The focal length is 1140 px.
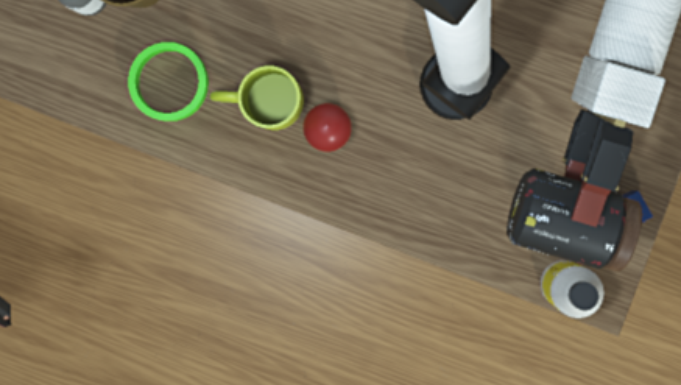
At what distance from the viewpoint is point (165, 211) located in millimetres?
2173

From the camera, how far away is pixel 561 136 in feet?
4.386

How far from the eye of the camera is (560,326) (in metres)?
2.163

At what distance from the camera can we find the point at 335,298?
2171mm

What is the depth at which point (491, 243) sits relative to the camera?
1342 mm

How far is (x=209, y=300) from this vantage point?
217.6 centimetres

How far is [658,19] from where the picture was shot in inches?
39.40
